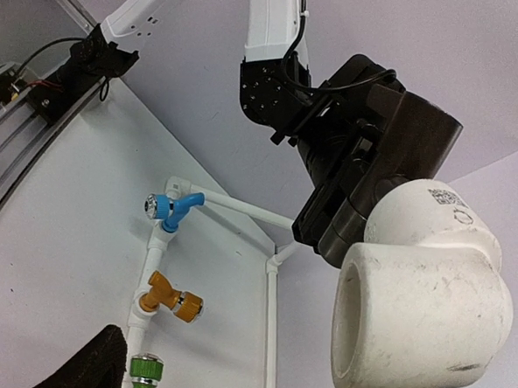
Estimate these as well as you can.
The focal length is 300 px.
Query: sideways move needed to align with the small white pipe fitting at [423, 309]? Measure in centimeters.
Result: Right 4.1 centimetres.
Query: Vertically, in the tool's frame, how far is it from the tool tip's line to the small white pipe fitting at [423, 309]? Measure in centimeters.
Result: Up 3.9 centimetres.
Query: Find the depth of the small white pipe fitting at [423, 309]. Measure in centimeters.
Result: 5.5 centimetres.
